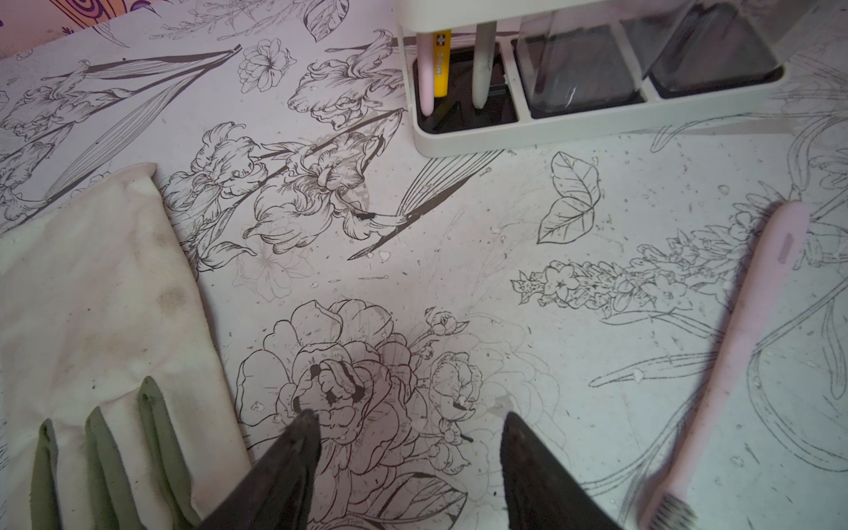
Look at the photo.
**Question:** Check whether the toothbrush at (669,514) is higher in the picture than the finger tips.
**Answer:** No.

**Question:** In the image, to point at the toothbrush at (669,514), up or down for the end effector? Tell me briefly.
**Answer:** Down, in its own frame.

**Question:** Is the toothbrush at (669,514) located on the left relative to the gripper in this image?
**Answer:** no

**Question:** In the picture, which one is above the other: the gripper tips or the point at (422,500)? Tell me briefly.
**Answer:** In the picture, the gripper tips are above the point at (422,500).

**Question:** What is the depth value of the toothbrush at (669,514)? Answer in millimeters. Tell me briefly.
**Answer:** About 124 mm.

